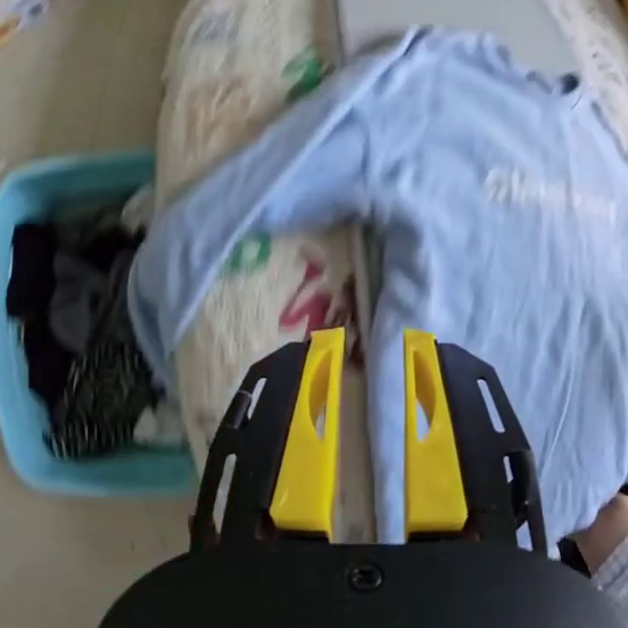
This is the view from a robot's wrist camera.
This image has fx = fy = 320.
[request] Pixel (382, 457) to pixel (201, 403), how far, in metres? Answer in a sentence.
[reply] As the crow flies, pixel (382, 457) to pixel (201, 403) is 0.18 m.
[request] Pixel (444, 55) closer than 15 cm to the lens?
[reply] No.
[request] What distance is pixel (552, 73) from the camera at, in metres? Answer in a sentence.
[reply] Looking through the camera, pixel (552, 73) is about 0.36 m away.
